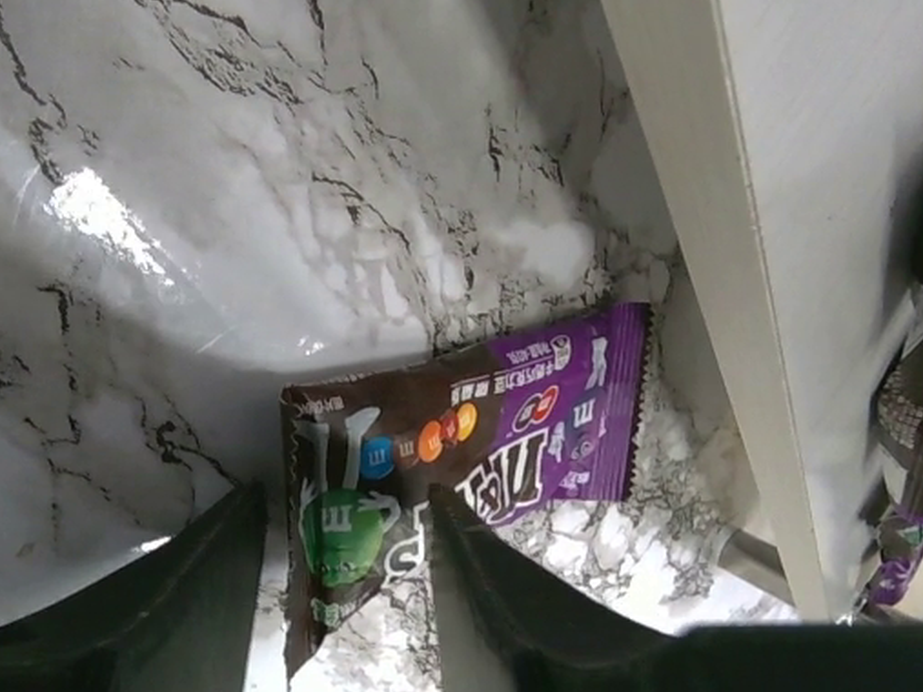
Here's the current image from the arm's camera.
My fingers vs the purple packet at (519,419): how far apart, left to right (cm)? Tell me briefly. Estimate: 4.4 centimetres right.
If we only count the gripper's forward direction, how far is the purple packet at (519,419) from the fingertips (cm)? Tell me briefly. 3.4 centimetres forward.
